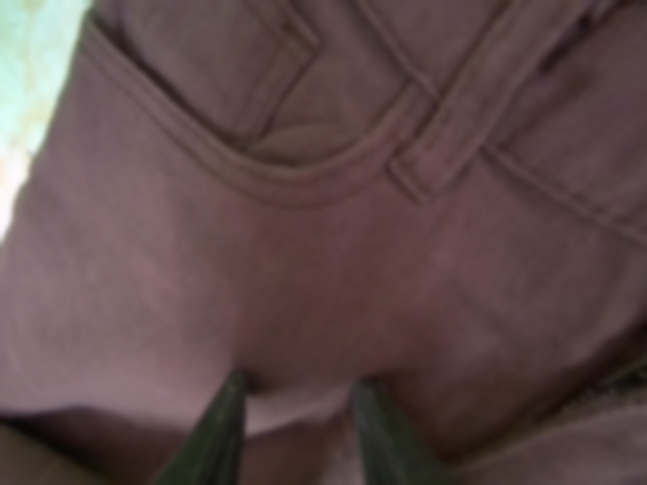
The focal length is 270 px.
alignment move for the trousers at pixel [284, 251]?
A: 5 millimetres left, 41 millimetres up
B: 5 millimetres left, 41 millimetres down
A
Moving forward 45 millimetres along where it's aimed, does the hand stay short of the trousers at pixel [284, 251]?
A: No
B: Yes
A
